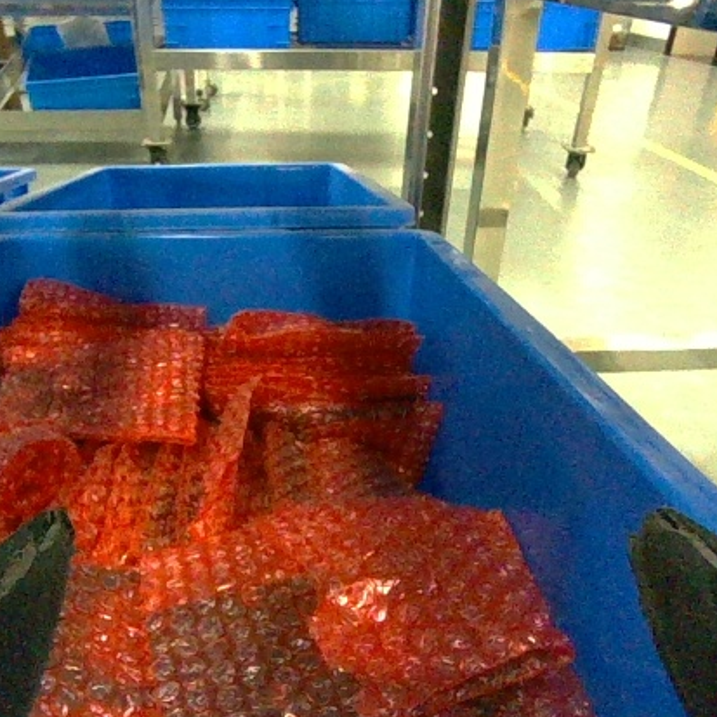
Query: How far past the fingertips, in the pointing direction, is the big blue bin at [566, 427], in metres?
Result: 0.144 metres
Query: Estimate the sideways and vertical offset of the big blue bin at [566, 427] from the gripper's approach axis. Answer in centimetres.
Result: 9.7 centimetres to the right, 8.2 centimetres down
